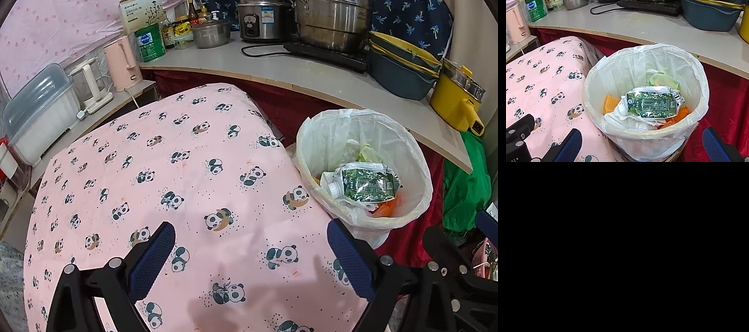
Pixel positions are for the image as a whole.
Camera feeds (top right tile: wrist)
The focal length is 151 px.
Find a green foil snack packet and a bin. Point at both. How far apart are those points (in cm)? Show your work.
Green foil snack packet: at (653, 105), depth ~ 33.0 cm
Bin: at (646, 95), depth ~ 33.5 cm
Gap in the image plane ~ 2.6 cm
Depth gap = 33.5 - 33.0 = 0.5 cm
Straight-line distance = sqrt(gap in the image plane**2 + depth gap**2) = sqrt(2.6**2 + 0.5**2) = 2.6 cm
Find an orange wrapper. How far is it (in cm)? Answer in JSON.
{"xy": [609, 104], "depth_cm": 38.0}
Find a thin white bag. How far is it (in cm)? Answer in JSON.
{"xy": [617, 71], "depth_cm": 39.4}
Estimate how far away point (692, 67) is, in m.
0.320
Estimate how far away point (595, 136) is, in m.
0.231
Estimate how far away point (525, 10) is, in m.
0.692
